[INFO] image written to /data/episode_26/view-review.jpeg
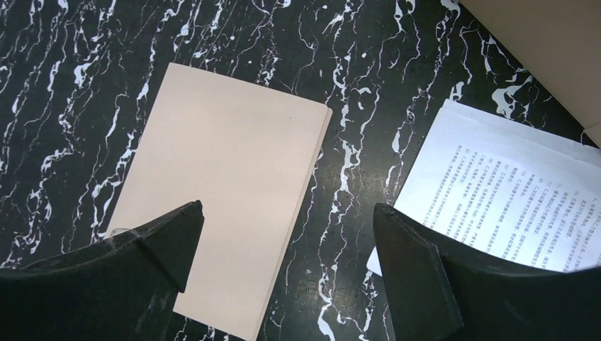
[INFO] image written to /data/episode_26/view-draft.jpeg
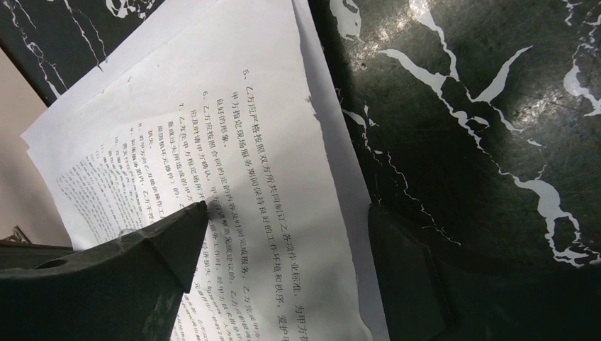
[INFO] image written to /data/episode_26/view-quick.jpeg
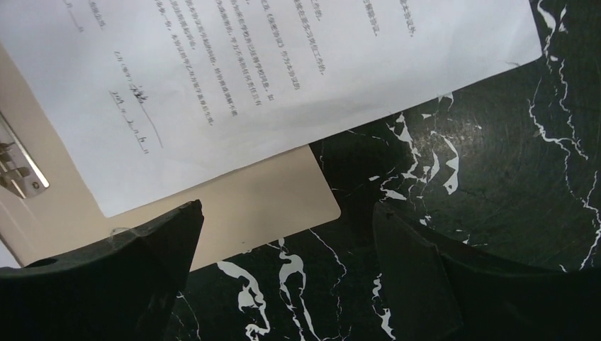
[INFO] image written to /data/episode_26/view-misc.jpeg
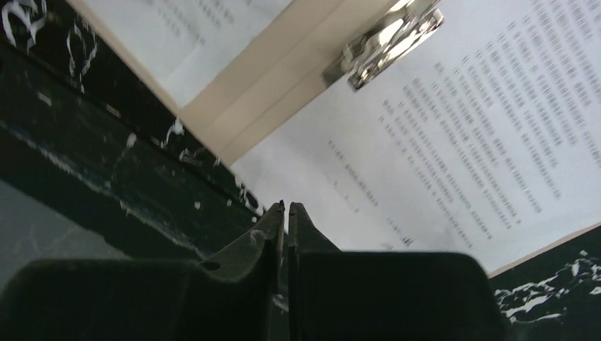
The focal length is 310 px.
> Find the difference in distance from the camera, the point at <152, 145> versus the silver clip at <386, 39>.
5.2 centimetres
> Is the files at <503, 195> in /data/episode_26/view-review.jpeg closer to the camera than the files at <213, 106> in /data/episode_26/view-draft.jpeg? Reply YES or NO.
NO
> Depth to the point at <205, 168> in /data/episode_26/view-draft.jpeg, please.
15.1 centimetres
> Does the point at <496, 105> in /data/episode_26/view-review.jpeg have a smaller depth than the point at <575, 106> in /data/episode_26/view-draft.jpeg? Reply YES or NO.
NO
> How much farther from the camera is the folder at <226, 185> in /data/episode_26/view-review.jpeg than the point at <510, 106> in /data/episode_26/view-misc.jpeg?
19.3 centimetres
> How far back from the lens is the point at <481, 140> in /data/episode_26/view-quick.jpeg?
16.9 centimetres
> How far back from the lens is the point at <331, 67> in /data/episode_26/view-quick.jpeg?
17.0 centimetres
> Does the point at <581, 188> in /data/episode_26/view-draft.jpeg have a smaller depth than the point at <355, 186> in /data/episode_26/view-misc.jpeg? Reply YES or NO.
YES
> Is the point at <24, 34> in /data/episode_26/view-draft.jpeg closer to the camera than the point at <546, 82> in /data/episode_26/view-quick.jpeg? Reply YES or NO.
NO
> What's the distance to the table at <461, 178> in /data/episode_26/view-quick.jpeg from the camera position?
17.7 centimetres
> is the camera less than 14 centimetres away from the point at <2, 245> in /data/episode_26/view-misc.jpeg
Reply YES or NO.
NO
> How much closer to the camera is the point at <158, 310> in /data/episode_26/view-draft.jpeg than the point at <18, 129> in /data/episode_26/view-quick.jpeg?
12.4 centimetres
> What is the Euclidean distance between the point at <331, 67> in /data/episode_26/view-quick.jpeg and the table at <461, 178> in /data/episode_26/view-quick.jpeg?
9.7 centimetres
